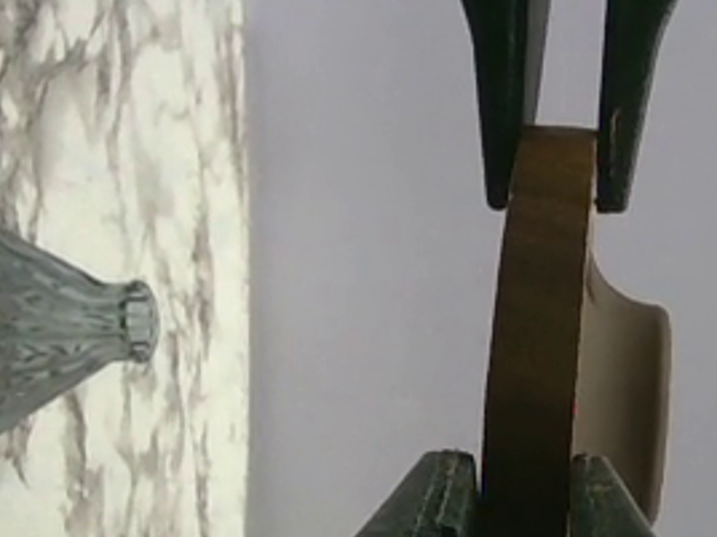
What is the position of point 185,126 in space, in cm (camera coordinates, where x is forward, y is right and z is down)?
(70.8, -10.7, -8.9)

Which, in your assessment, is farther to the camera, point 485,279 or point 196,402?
point 485,279

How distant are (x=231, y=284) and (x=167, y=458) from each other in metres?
0.165

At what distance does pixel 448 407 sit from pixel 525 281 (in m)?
0.634

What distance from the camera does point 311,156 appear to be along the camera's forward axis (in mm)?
823

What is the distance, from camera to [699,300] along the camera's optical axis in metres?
0.726

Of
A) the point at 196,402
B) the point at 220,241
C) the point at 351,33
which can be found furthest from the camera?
the point at 351,33

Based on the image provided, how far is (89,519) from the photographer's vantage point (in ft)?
1.796

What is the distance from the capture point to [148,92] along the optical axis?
0.651 metres

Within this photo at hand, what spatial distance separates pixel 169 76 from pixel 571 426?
58.3cm

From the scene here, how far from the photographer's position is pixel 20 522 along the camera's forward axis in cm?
49.0

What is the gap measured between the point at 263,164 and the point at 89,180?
26.5 cm

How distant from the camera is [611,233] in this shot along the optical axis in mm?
750

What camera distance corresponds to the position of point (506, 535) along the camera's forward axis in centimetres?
13.7

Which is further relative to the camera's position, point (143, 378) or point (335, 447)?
point (335, 447)

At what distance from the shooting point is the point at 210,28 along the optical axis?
29.83 inches

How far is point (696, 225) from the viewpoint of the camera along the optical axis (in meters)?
0.734

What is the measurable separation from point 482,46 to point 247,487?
64.9 centimetres

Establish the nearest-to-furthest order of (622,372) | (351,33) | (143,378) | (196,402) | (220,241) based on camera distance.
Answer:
(622,372)
(143,378)
(196,402)
(220,241)
(351,33)

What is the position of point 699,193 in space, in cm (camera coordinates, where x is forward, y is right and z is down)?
(73.7, 24.6, -5.5)

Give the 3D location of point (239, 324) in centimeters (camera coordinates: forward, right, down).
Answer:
(78.0, -8.2, 4.1)

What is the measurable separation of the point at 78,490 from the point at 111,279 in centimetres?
11.5
